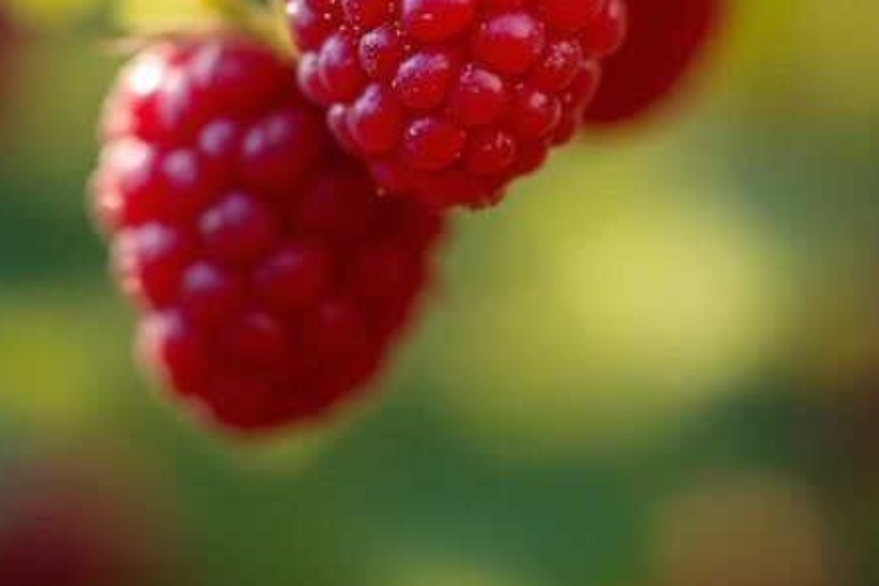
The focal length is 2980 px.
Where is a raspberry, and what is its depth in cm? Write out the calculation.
Location: (250, 236)
Opposite edges: (156, 44), (333, 402)
Size in the image = sqrt((333 - 156)**2 + (402 - 44)**2) = 399 px
Actual size ~ 2.4 cm
Distance from the camera = focal length * actual size / size in the image = 2980 * 2.4 / 399 = 17.9 cm
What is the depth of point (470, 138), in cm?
15.3
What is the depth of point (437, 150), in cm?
15.3
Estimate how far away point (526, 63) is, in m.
0.153
